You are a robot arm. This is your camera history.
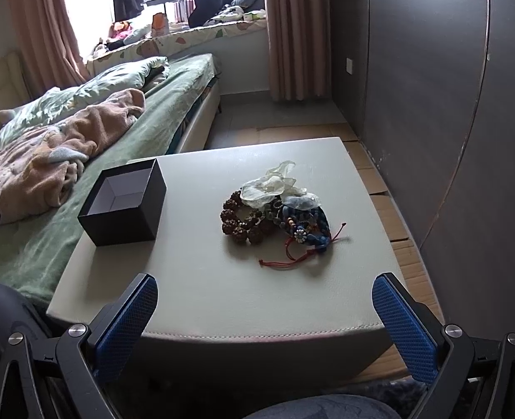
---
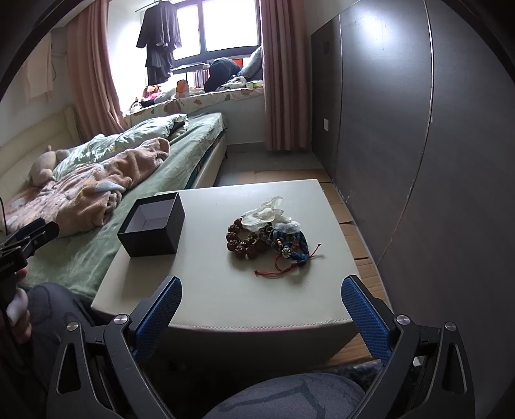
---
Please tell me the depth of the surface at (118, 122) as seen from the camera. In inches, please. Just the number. 59.8
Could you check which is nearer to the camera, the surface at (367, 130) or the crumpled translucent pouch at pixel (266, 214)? crumpled translucent pouch at pixel (266, 214)
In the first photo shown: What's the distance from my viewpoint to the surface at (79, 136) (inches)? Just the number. 21.1
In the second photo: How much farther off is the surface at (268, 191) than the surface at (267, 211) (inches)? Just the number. 5.1
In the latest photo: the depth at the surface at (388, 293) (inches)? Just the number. 25.4
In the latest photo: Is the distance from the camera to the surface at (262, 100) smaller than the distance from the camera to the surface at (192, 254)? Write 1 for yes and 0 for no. 0
